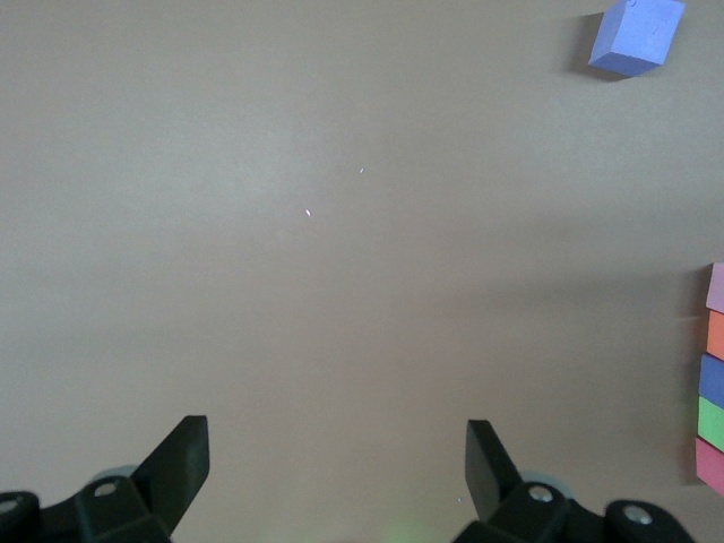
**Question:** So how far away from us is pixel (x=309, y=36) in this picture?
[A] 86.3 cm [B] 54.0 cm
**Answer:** [B] 54.0 cm

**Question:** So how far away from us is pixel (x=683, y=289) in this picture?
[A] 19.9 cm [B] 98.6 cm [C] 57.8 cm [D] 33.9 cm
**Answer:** [C] 57.8 cm

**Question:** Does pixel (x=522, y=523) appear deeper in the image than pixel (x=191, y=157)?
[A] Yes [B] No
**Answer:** [B] No

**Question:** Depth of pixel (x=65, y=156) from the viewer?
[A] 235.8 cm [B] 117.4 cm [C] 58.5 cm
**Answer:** [C] 58.5 cm

